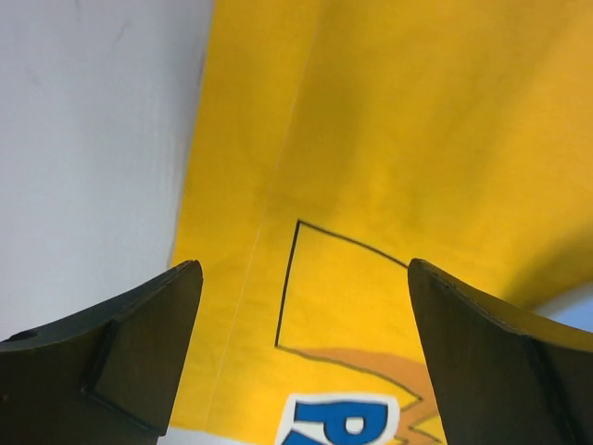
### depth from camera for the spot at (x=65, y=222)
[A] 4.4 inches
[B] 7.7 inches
[B] 7.7 inches

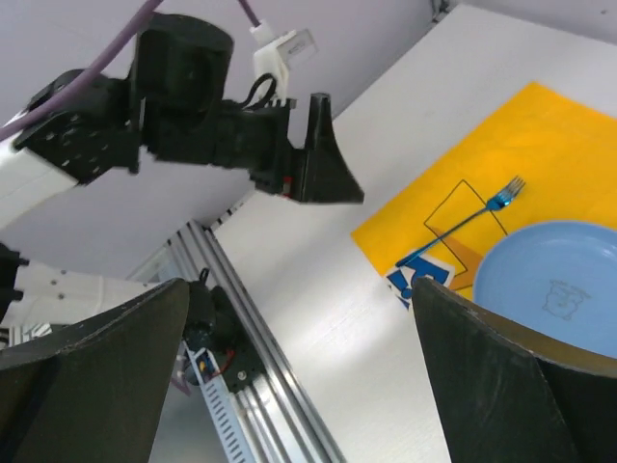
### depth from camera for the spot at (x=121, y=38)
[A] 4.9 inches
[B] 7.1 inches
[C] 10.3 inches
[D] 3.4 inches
[C] 10.3 inches

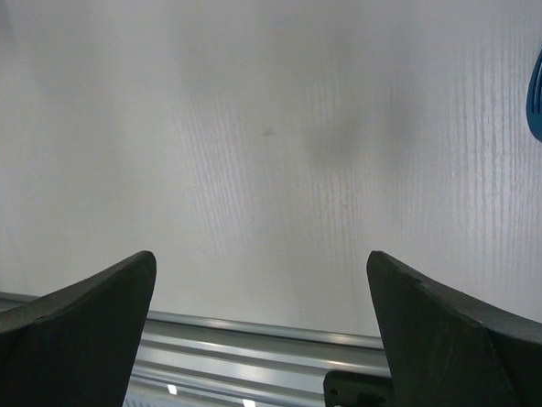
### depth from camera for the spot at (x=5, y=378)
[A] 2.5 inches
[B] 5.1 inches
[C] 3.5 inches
[A] 2.5 inches

